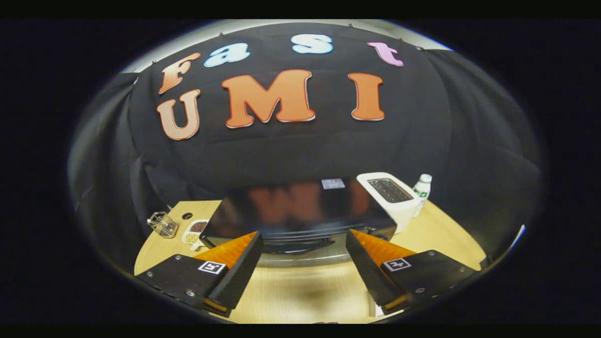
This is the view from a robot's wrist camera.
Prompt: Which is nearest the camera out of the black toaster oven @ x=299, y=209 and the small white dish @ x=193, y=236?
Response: the black toaster oven

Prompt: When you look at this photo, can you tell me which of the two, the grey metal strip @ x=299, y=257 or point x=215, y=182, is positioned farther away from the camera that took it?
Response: point x=215, y=182

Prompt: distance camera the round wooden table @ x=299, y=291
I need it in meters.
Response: ~0.271 m

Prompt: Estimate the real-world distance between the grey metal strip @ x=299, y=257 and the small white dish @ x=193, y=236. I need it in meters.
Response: ~0.401 m

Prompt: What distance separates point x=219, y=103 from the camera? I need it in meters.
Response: ~0.581 m

